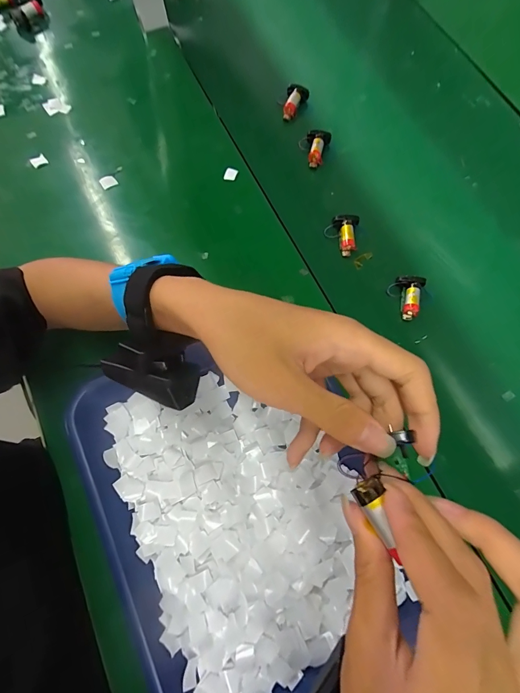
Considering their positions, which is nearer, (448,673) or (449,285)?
(448,673)

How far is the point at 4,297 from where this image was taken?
10.69 inches

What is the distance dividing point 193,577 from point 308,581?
0.102m

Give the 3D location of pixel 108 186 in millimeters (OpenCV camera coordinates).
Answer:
(-198, -209, 457)

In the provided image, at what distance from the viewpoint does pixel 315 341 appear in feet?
0.584

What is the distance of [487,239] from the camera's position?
0.450 m

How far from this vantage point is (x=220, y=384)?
0.373 meters

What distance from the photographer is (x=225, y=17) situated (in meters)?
0.562

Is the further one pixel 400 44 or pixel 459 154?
pixel 400 44

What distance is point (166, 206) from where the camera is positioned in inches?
18.09

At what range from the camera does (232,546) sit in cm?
31.9

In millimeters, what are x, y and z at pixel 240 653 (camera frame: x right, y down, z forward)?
(-16, 259, 294)

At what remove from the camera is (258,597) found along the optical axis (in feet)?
1.001

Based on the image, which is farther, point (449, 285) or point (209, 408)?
point (449, 285)

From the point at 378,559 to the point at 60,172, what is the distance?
21.81 inches

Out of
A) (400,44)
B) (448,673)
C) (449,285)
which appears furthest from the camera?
(400,44)

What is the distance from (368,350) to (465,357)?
0.289 meters

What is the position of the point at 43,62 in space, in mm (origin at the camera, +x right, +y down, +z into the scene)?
(-325, -426, 524)

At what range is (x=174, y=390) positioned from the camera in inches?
9.10

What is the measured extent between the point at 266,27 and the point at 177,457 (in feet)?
2.076

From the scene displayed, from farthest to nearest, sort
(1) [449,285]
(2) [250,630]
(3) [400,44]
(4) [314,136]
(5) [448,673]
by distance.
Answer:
1. (3) [400,44]
2. (4) [314,136]
3. (1) [449,285]
4. (2) [250,630]
5. (5) [448,673]

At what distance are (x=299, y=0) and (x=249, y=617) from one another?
833 millimetres

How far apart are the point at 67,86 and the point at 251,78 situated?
0.909 feet
